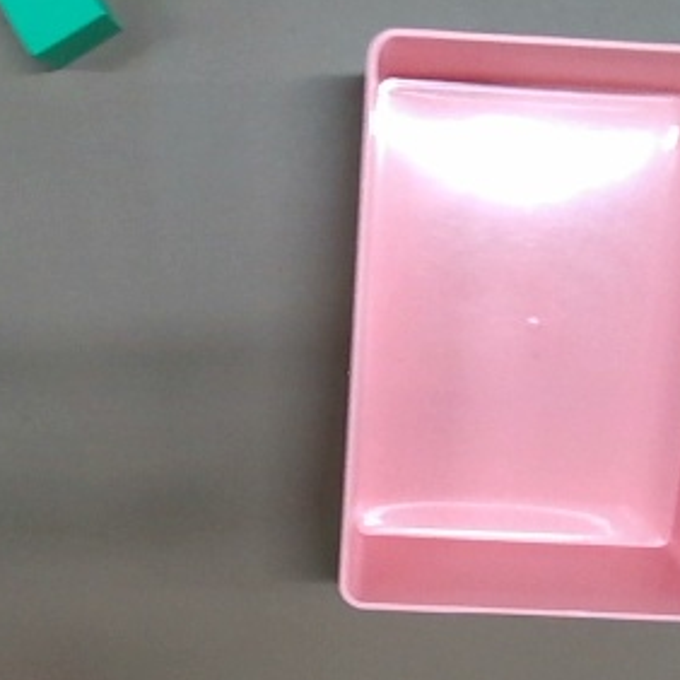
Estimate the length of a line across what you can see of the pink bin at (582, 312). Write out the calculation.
Physical size ≈ 32.6 cm
Edge pixels: (566, 615), (598, 42)
Size in the image = sqrt((598 - 566)^2 + (615 - 42)^2) = 574 px
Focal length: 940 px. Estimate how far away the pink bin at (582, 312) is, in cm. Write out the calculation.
Depth = focal length * physical size / size in the image = 940 * 32.6 / 574 = 53.4 cm
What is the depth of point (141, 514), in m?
0.639
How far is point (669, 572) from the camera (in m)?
0.609
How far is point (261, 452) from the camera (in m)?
0.629
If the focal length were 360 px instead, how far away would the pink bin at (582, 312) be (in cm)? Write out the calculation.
Depth = focal length * physical size / size in the image = 360 * 32.6 / 574 = 20.4 cm
